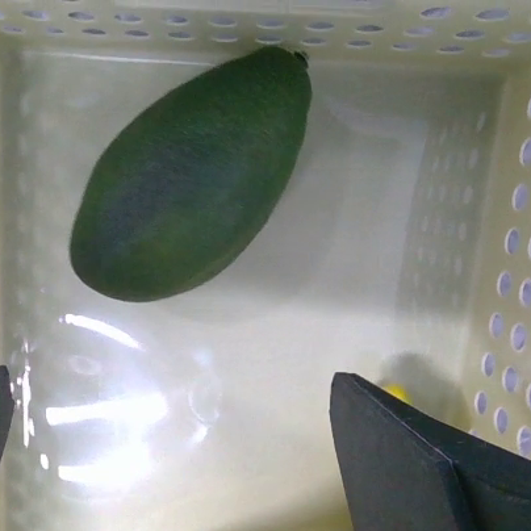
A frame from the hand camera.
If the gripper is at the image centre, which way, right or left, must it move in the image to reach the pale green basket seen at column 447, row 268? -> Right
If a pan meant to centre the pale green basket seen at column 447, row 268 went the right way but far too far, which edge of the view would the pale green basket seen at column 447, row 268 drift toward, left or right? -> Left
